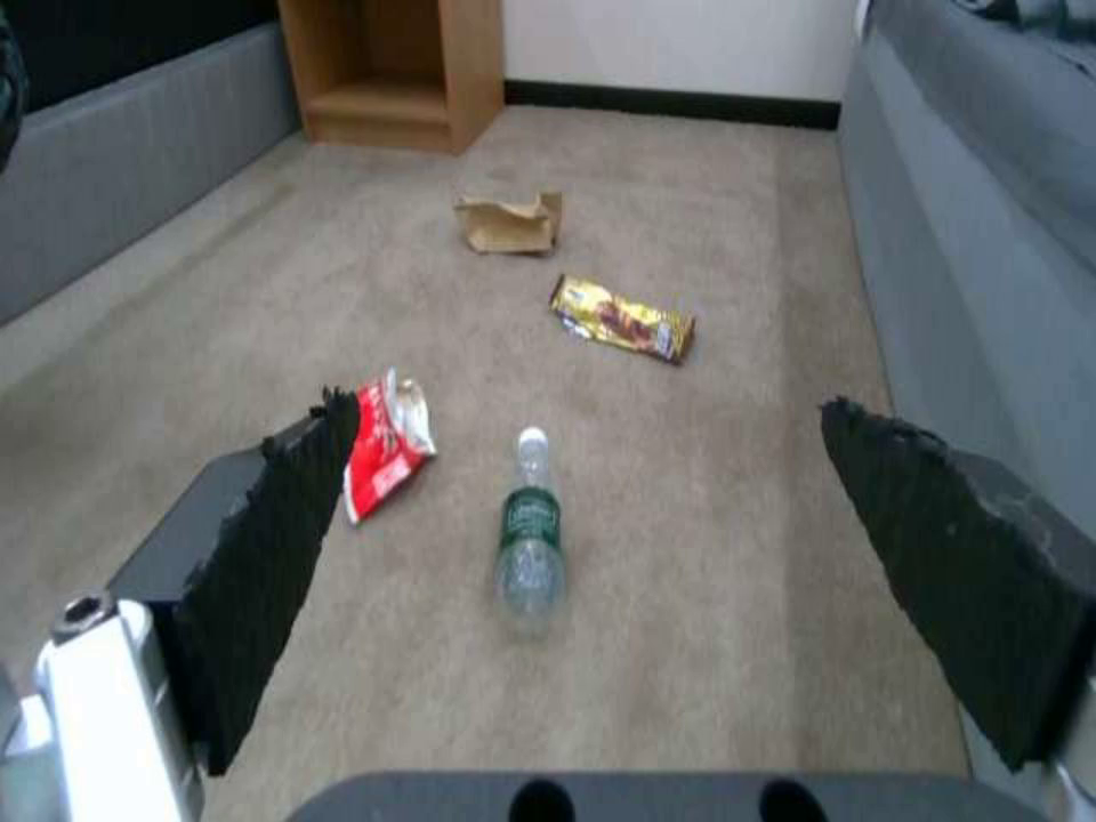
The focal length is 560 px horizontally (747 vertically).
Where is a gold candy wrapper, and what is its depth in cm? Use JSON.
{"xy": [591, 312], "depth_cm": 78.8}
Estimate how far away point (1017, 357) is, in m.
0.355
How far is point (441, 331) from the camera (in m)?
0.793
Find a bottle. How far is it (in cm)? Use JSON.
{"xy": [531, 586], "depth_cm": 45.9}
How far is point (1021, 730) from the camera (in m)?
0.078
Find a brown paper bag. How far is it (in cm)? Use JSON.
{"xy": [497, 226], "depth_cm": 91.8}
